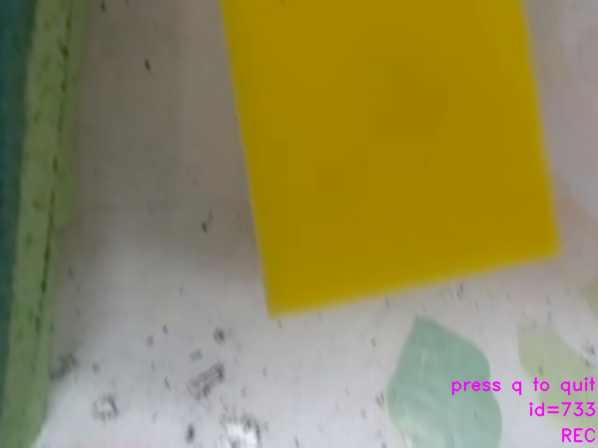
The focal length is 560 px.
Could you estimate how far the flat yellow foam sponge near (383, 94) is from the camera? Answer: The camera is 12.3 cm from the flat yellow foam sponge near (383, 94).
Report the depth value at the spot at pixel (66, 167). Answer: 14.8 cm, roughly.
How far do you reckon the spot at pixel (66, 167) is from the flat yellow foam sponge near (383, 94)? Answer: Roughly 7.7 cm.
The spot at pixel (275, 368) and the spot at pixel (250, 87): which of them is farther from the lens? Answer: The spot at pixel (275, 368) is more distant.
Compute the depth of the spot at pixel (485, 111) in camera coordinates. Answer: Somewhere near 12.2 cm.
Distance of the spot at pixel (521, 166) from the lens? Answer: Maybe 12.3 cm.
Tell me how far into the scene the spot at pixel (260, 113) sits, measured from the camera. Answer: Depth: 12.5 cm.
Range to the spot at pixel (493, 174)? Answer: I'd estimate 12.4 cm.
